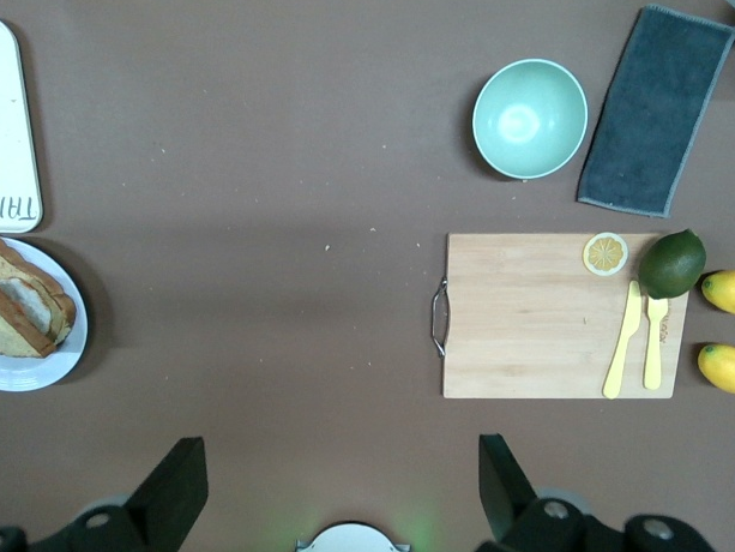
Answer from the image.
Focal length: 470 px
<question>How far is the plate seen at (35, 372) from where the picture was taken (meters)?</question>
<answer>Roughly 0.657 meters.</answer>
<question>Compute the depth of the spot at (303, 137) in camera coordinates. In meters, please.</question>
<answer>Roughly 0.596 meters.</answer>
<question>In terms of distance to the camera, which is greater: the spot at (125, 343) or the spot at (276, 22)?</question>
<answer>The spot at (125, 343).</answer>
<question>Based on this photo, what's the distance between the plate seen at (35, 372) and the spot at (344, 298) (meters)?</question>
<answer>Roughly 0.451 meters.</answer>
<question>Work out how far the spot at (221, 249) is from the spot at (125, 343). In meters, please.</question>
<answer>Roughly 0.206 meters.</answer>
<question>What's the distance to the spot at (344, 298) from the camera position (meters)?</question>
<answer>Roughly 0.645 meters.</answer>
